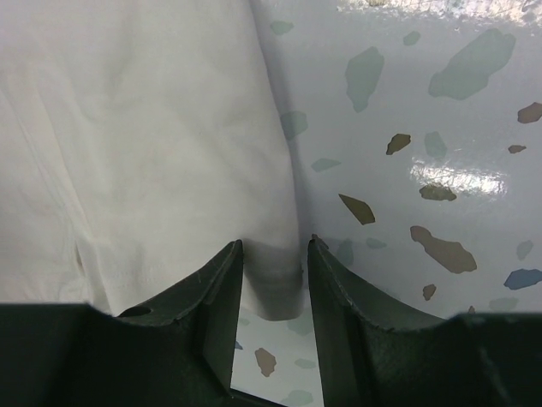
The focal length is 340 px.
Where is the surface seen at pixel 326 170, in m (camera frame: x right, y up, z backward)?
(0.023, 0.014, -0.140)

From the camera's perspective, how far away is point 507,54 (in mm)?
108

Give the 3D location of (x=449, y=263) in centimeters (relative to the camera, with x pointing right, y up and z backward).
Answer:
(7.5, -2.5, -13.8)

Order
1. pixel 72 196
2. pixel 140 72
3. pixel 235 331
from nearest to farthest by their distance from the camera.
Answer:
pixel 235 331
pixel 140 72
pixel 72 196

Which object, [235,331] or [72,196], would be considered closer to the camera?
[235,331]

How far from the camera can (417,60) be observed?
0.12m

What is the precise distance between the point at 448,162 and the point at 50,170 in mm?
193

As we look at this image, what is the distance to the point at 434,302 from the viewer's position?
147mm

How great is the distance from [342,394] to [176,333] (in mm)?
44

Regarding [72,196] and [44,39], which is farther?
[72,196]

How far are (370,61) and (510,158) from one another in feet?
0.20

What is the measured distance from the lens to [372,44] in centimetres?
11.9

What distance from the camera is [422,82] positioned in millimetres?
118

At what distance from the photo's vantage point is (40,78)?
0.16m

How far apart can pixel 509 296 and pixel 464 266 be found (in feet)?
0.07

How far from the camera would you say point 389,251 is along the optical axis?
0.473ft

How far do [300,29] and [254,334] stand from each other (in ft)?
0.49

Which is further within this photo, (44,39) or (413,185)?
(44,39)

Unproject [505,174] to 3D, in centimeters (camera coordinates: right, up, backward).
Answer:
(8.6, 1.1, -12.1)

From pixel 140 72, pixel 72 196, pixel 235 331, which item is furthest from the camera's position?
pixel 72 196

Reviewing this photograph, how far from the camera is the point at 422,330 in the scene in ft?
0.13

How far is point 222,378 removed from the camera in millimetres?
92
